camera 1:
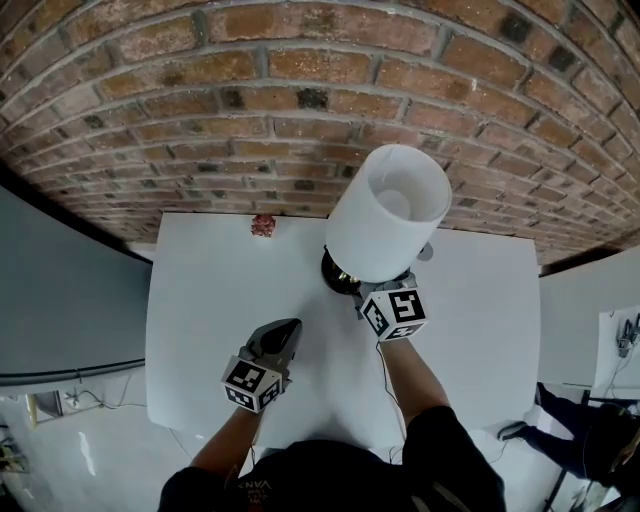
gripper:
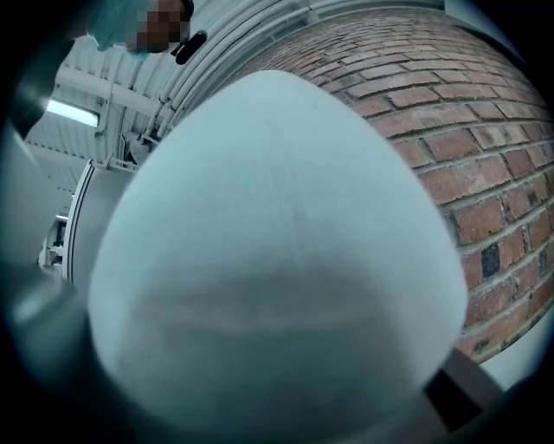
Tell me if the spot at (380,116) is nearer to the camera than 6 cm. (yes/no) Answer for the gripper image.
no

